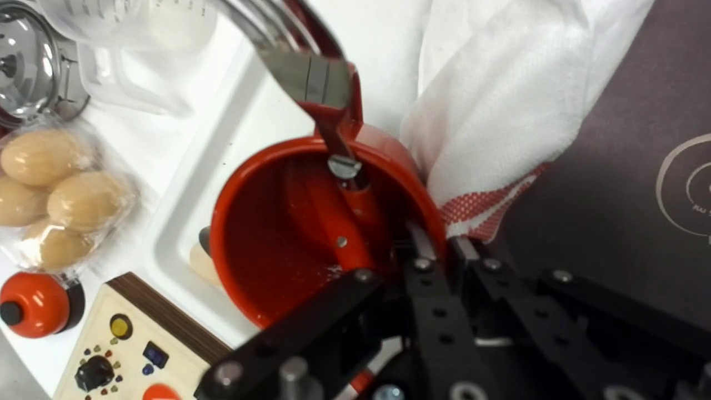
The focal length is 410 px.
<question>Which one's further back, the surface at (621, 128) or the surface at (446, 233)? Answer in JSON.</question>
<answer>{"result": "surface at (621, 128)"}</answer>
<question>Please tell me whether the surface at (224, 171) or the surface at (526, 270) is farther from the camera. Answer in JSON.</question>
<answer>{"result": "surface at (224, 171)"}</answer>
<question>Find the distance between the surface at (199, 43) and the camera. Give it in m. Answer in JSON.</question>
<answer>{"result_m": 0.306}</answer>
